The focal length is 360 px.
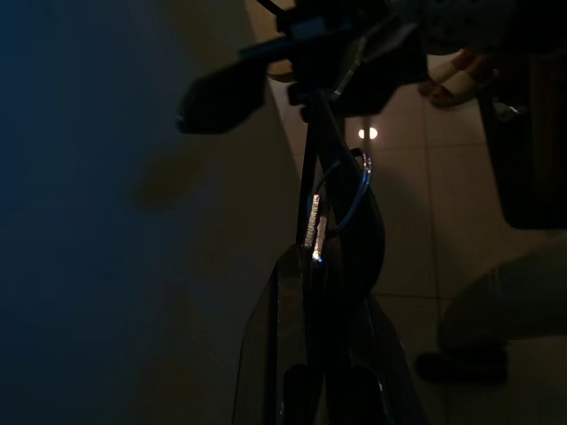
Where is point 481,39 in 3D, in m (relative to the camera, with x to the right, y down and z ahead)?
(0.126, -0.111, 0.223)

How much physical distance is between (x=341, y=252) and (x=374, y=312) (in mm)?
15

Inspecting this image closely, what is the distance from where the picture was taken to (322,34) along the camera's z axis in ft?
0.549

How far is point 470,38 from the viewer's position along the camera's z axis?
0.731ft

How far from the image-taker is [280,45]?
175 millimetres

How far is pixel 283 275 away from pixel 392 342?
27 millimetres

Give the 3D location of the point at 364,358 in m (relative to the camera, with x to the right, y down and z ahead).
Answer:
(0.015, 0.028, 0.067)

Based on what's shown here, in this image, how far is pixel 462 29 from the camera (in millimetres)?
219

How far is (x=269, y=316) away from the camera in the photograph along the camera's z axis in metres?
0.074

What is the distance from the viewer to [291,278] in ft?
0.268

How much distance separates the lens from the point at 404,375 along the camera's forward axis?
6.6 cm

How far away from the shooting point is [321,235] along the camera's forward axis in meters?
0.089

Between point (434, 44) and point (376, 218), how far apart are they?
0.680 ft

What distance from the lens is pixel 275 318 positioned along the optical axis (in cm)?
7.3

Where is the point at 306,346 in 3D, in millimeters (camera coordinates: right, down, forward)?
(4, 26, 68)

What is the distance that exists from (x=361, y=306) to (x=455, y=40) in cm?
21.8

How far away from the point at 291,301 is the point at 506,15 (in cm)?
23.6
